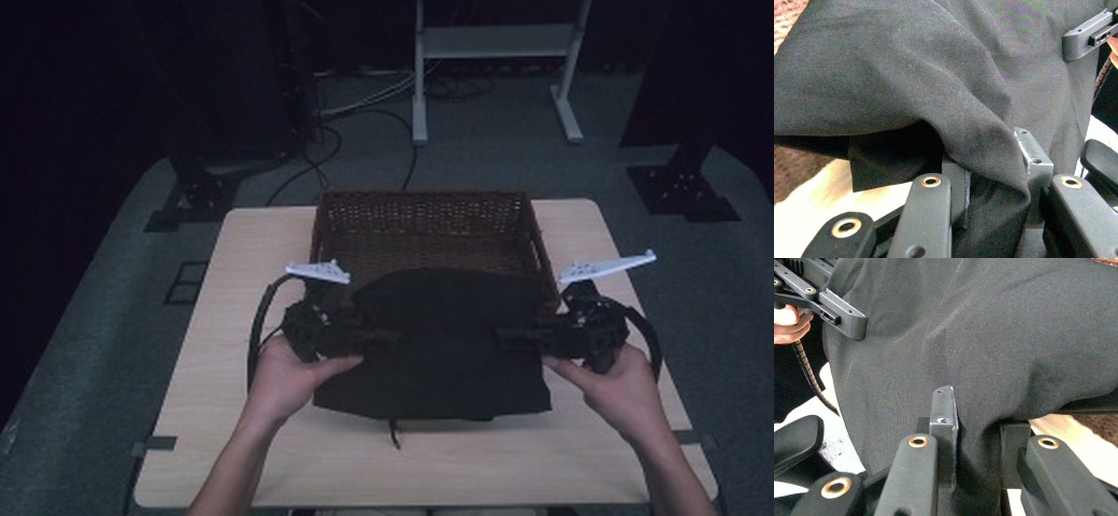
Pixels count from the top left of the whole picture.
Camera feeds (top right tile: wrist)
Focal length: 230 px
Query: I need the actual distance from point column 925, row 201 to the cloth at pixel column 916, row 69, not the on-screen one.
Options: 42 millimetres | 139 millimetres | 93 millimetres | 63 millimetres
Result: 42 millimetres
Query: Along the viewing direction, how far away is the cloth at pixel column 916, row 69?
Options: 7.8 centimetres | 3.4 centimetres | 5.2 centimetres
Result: 7.8 centimetres
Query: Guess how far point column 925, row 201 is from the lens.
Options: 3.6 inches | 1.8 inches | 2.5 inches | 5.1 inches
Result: 2.5 inches
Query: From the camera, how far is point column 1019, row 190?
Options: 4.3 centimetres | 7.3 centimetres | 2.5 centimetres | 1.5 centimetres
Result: 7.3 centimetres
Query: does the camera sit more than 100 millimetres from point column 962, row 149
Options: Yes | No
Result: No
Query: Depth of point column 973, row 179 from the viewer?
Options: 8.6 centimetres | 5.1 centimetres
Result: 8.6 centimetres
